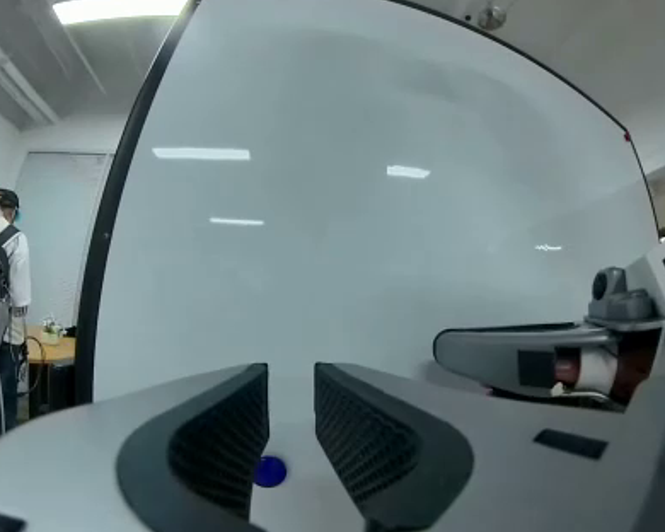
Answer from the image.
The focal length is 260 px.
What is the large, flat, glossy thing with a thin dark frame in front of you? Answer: It looks like a whiteboard.
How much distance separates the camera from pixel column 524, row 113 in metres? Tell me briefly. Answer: The depth is 0.312 m.
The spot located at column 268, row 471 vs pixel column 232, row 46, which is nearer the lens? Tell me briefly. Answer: The spot located at column 268, row 471 is nearer.
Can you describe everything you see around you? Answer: A large glossy white board with a dark frame fills most of the view, reflecting the ceiling lights, and a small round blue object is near my dark gripper jaws. To the right is another gripper-like device with a grey casing. On the left, a person in a dark cap and a light top stands near a wooden table with a small plant on it.
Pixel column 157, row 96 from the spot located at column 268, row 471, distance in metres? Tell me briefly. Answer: Looks like 0.353 m.
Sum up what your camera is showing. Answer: My open gripper jaws are facing a big white board, with a round blue object close to them and a person standing off to the left in an indoor room.
